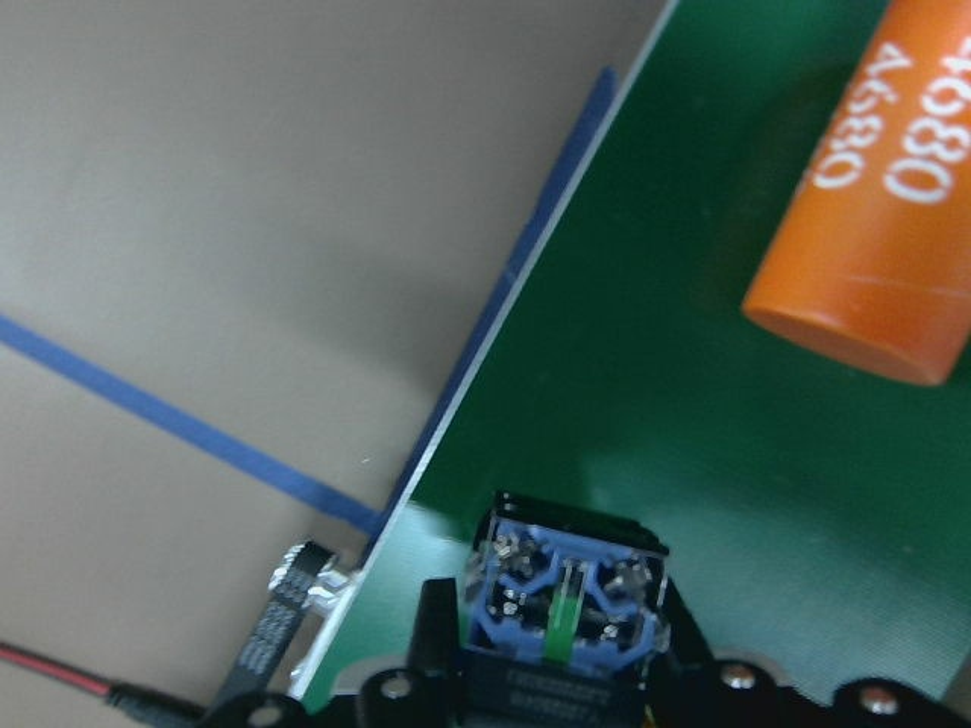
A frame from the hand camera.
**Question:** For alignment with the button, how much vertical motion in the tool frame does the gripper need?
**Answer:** up: 1.4 cm

